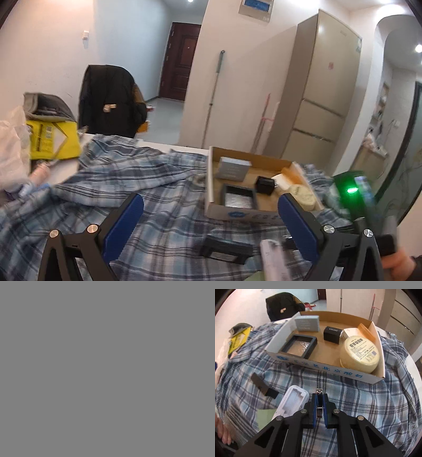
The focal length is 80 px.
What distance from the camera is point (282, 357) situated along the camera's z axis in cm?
14.2

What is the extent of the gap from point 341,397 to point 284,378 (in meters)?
0.115

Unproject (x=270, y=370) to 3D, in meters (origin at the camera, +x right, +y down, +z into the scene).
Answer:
(-0.110, -0.011, 0.158)

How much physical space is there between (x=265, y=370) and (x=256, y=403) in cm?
8.8

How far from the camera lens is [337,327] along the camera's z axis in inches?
7.85

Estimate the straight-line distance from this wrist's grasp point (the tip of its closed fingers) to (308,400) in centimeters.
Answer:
1.9

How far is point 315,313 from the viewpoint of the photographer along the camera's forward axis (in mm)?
197

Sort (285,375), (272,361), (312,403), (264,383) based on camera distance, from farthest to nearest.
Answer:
(272,361)
(285,375)
(264,383)
(312,403)

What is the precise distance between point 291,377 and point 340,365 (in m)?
0.100

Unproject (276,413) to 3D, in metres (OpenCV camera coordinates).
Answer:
(-0.066, 0.061, 0.102)

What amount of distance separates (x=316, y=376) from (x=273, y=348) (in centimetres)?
12.7

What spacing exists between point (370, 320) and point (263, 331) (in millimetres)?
403

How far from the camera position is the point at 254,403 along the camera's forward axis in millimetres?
136

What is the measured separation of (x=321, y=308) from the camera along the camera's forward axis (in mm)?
1970

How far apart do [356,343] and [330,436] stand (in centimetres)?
16.2

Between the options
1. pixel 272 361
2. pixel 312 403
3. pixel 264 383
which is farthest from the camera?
pixel 272 361

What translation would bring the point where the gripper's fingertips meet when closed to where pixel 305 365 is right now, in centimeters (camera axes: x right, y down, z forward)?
(-2.5, -5.4, 1.6)

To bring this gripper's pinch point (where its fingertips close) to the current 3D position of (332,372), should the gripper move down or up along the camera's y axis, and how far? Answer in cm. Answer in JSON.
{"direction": "up", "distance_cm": 4.1}

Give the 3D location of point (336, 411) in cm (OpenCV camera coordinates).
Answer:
(2.0, 3.9, 7.9)

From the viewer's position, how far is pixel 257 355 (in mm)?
201

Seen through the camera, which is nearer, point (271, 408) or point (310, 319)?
point (271, 408)

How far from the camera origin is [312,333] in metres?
0.198

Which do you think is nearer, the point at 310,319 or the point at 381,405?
the point at 381,405

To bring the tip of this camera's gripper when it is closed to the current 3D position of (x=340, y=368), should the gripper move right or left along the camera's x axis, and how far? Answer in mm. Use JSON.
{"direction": "right", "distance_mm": 31}

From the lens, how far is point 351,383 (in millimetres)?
137

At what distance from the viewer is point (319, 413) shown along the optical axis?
0.113 meters
